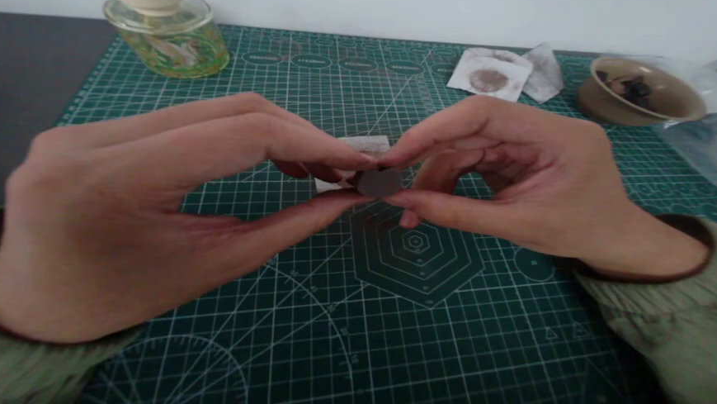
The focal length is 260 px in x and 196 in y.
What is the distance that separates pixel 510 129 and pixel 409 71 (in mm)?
209

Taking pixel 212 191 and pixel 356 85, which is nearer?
pixel 212 191

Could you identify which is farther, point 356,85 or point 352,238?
point 356,85

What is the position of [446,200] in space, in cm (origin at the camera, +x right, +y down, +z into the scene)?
(4.0, -0.1, 11.8)

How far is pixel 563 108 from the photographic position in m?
0.26

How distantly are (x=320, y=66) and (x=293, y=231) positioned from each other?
22.8 cm

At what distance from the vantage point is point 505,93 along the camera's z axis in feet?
0.80

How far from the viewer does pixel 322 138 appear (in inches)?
3.29

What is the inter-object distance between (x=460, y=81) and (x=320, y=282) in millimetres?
272

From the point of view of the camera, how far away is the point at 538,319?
0.18 metres

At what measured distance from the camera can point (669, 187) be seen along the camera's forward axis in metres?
0.24

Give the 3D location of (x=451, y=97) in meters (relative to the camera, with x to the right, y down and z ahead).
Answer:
(0.095, -0.140, 0.242)

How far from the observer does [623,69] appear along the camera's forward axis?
239 millimetres

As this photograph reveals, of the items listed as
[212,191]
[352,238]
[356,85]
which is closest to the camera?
[212,191]

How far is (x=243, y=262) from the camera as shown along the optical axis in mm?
101

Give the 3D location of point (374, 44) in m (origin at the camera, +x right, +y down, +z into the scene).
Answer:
(0.019, -0.237, 0.256)

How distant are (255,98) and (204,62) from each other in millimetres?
176

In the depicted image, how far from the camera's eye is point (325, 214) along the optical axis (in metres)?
0.11

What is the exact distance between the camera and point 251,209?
11.2 centimetres

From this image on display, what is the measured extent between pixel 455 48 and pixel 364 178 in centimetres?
30.6

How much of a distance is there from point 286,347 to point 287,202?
0.344 feet

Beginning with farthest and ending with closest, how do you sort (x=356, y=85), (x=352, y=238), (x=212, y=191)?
(x=356, y=85) → (x=352, y=238) → (x=212, y=191)
